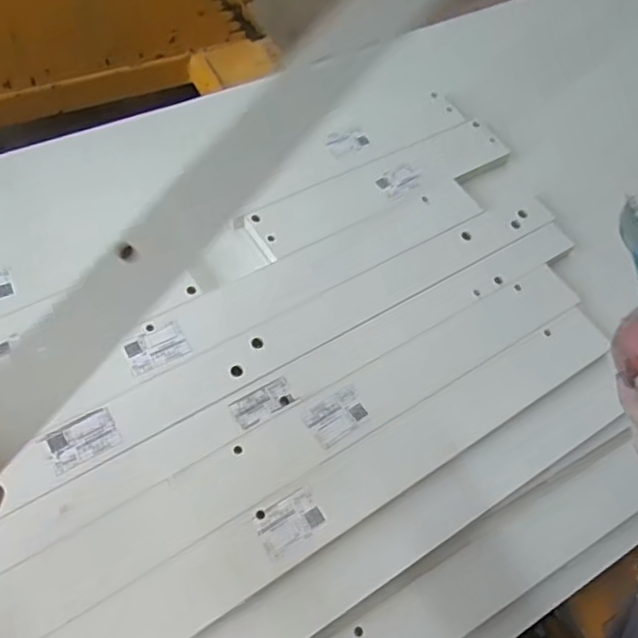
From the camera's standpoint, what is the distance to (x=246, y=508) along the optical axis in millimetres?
514

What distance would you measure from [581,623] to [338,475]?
30.3cm

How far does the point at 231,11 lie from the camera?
37.28 inches

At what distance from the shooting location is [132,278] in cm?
60.6

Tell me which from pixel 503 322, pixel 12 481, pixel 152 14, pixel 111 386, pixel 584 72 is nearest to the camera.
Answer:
pixel 12 481

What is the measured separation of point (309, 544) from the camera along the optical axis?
1.644 feet

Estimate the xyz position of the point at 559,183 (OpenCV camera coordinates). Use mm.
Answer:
(537, -303, 1366)

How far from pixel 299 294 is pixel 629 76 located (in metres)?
0.906

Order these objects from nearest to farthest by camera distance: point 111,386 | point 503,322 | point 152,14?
point 111,386 → point 503,322 → point 152,14

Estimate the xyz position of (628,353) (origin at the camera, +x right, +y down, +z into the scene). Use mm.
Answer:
(161, 18, 319)

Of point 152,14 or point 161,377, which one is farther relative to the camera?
point 152,14

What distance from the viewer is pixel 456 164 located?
2.422 ft

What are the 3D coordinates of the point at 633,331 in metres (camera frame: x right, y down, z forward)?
(0.164, 0.006, 0.318)

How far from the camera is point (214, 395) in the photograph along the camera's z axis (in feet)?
1.835

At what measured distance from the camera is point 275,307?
0.619 metres

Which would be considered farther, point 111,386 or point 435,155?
point 435,155

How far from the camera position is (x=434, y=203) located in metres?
0.710

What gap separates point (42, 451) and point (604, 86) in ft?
3.927

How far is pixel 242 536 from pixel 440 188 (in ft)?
1.467

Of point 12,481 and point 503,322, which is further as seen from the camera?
point 503,322

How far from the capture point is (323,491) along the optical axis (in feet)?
1.721

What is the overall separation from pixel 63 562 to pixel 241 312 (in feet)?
0.873

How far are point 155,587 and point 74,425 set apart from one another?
152mm
